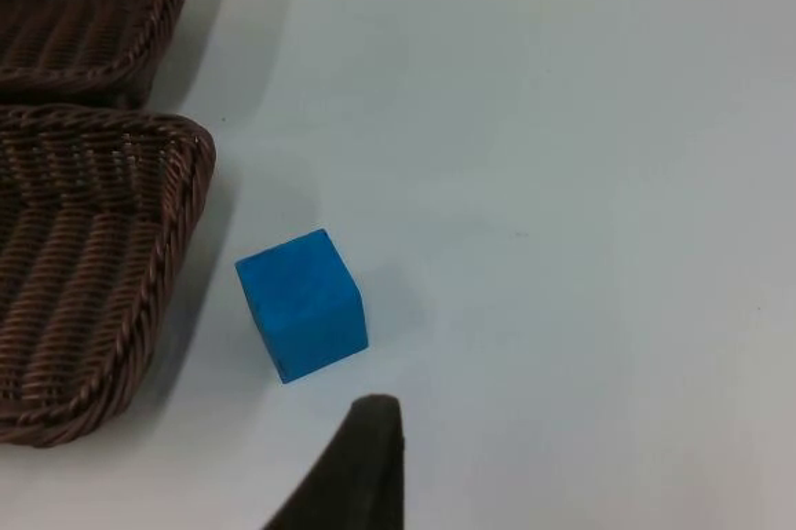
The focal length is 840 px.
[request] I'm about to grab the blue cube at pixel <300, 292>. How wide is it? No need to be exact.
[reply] Around 5 cm.
